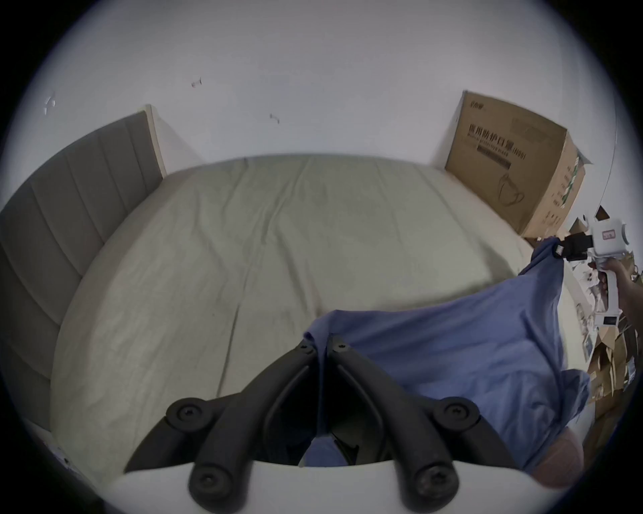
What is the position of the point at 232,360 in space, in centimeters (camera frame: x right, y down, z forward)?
(-11.5, 13.2, 20.4)

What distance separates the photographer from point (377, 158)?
0.80 metres

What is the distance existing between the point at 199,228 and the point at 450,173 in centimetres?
116.0

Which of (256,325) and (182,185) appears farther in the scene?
(182,185)

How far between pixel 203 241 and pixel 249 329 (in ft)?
0.76

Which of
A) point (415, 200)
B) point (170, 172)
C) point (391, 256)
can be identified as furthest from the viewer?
point (170, 172)

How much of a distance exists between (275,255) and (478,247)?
0.50m

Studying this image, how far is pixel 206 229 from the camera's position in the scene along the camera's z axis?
0.38 metres

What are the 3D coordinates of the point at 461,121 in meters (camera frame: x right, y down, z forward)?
(0.738, -0.720, 0.645)

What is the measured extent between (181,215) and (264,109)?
555 millimetres

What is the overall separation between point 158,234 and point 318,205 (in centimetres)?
42.0

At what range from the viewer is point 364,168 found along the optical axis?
0.67 m

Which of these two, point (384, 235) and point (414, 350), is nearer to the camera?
point (414, 350)

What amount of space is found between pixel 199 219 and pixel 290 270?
289 mm

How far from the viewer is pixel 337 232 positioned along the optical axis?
0.38 meters

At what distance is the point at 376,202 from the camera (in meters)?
0.48

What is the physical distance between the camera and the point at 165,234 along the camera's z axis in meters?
0.36

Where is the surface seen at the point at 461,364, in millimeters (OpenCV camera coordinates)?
(172, 131, 168)

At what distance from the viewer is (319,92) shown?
0.59 meters

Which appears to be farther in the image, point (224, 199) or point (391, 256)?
point (224, 199)

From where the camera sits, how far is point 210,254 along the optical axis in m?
0.33

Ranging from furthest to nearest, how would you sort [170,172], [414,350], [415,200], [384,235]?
1. [170,172]
2. [415,200]
3. [384,235]
4. [414,350]

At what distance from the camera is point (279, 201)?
18.09 inches
